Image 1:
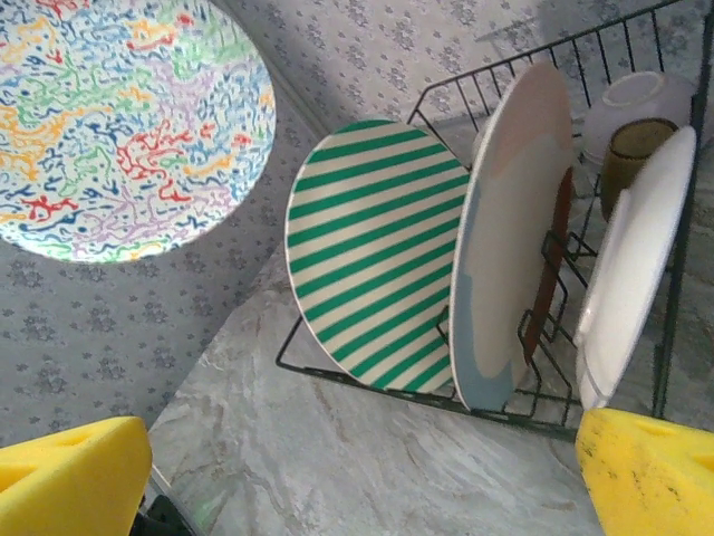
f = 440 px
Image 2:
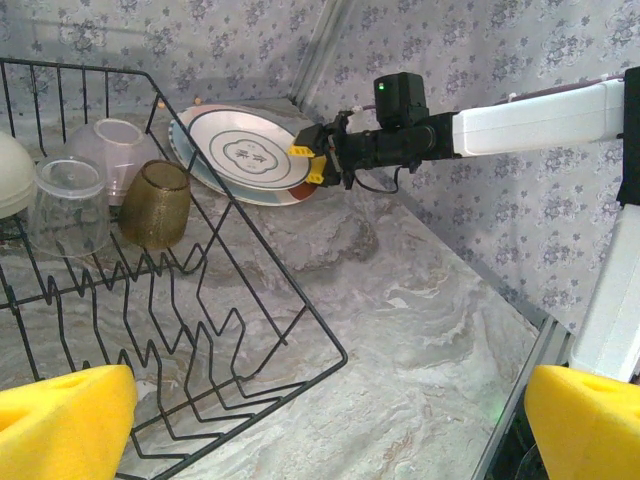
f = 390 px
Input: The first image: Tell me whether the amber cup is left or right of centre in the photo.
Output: right
